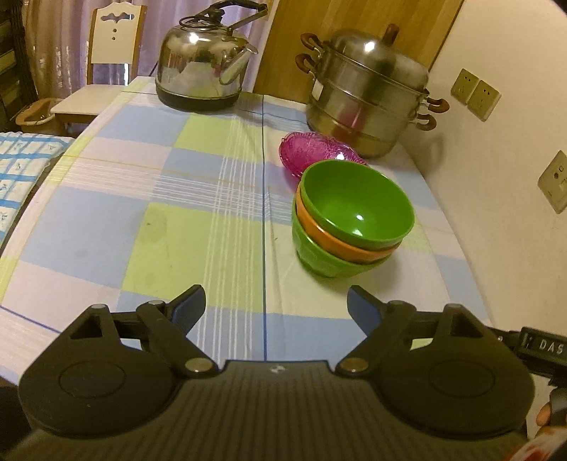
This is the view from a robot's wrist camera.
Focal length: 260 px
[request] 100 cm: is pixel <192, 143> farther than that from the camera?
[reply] No
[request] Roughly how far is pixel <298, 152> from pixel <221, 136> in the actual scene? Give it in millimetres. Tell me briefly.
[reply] The Euclidean distance from pixel <298, 152> to pixel <221, 136> measures 164 mm.
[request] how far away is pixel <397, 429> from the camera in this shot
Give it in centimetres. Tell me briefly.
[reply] From where the picture was taken, pixel <397, 429> is about 3.7 cm away.
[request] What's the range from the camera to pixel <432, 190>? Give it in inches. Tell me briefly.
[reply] Pixel <432, 190> sits 25.2 in from the camera.
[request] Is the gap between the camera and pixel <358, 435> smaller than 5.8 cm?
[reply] Yes
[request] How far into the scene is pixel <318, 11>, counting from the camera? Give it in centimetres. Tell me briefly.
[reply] Relative to the camera, pixel <318, 11> sits at a depth of 53.0 cm.
